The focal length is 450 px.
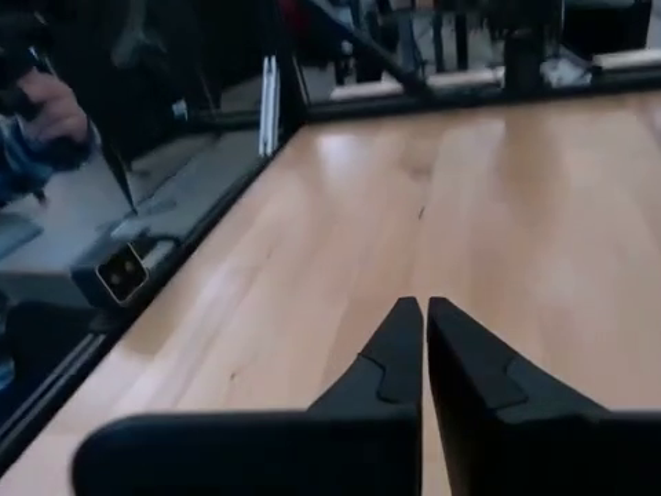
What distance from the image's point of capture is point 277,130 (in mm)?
670

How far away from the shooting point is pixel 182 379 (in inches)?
13.02

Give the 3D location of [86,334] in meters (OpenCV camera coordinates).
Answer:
(-0.204, 0.072, 0.395)

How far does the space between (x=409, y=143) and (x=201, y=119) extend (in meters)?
0.452

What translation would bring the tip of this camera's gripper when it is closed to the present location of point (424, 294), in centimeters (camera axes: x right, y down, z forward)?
(5.3, 1.8, 23.5)

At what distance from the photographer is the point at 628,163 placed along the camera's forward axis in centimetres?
43.0

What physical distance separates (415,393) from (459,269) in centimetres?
31.0

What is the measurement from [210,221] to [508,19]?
1.516 ft

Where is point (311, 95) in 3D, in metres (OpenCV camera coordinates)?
(-0.030, -0.256, 0.756)

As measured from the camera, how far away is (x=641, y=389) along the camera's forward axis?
0.237 meters

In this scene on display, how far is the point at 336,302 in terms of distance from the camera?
1.180ft

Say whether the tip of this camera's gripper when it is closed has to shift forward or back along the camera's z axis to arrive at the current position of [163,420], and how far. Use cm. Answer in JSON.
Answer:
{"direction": "back", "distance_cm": 7.0}

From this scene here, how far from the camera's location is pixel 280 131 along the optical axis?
685mm

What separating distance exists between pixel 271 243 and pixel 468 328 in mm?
381

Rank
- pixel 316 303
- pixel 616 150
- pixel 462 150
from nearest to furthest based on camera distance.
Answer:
pixel 316 303 < pixel 616 150 < pixel 462 150

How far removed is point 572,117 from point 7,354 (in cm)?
65.2

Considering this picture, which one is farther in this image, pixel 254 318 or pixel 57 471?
pixel 254 318

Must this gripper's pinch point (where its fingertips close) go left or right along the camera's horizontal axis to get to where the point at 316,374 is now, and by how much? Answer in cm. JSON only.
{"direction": "left", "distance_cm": 3.0}

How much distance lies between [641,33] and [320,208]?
2.678 meters

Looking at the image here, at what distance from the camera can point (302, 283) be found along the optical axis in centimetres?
39.1

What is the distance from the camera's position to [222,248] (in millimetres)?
470

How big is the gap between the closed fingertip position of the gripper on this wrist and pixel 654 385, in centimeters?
21.7

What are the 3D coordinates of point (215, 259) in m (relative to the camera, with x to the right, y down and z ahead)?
(-0.112, 0.012, 0.456)

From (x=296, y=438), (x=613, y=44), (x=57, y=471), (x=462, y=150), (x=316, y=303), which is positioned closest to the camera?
(x=296, y=438)

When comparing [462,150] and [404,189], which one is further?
[462,150]

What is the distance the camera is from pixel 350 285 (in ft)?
1.227
